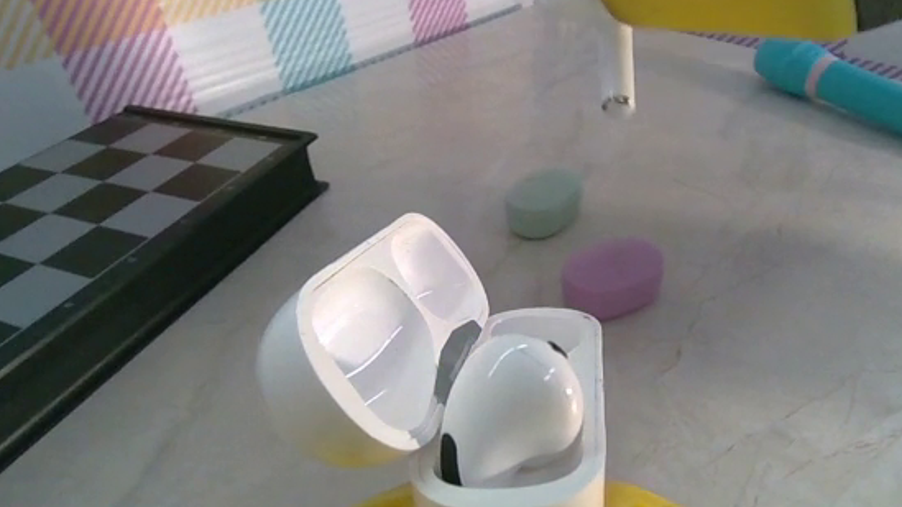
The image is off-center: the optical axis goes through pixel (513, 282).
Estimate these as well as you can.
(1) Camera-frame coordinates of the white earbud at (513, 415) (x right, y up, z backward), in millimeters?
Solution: (0, -14, -66)
